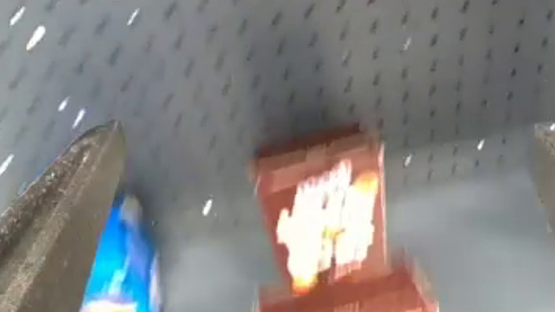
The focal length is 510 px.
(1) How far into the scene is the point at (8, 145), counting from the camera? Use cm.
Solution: The camera is separated from the point at (8, 145) by 44.7 cm.
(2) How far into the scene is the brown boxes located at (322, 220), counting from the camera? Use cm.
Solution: The camera is separated from the brown boxes located at (322, 220) by 44.3 cm.
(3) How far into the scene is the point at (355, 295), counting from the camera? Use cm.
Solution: The camera is separated from the point at (355, 295) by 28.9 cm.
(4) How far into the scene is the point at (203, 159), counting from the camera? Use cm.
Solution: The camera is separated from the point at (203, 159) by 48.4 cm.
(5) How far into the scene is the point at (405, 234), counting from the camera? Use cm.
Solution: The camera is separated from the point at (405, 234) by 47.9 cm.
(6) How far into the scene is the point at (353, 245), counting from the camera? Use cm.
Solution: The camera is separated from the point at (353, 245) by 45.3 cm.
